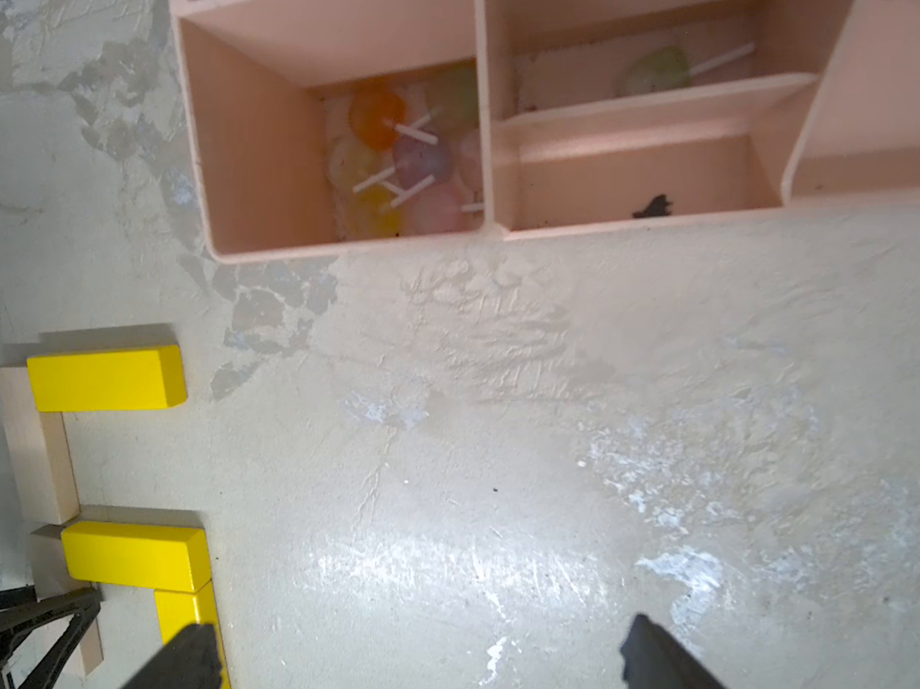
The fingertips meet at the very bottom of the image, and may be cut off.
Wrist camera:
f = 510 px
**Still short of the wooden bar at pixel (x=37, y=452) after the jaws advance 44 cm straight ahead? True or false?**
false

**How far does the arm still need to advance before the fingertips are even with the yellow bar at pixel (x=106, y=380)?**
18.1 cm

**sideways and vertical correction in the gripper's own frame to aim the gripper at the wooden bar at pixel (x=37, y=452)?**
22.9 cm left; 8.5 cm down

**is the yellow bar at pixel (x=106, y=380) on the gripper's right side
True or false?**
false

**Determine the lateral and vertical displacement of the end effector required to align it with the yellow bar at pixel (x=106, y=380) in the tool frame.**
17.1 cm left; 3.7 cm down

